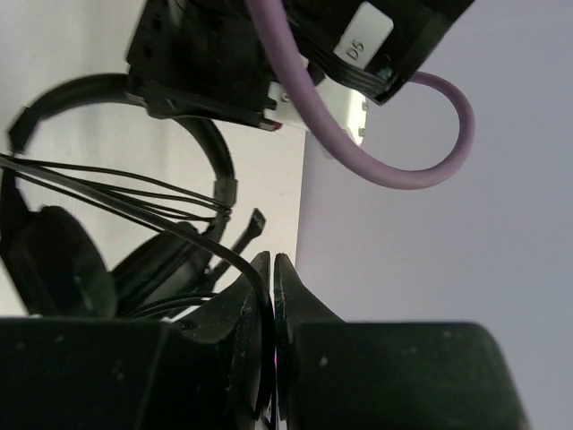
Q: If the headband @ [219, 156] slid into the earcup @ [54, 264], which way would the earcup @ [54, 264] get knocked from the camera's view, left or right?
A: left
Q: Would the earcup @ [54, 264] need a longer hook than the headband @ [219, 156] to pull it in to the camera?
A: no
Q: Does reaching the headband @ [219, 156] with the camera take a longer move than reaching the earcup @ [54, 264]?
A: yes
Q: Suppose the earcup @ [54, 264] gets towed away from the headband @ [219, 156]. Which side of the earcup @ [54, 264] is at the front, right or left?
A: left
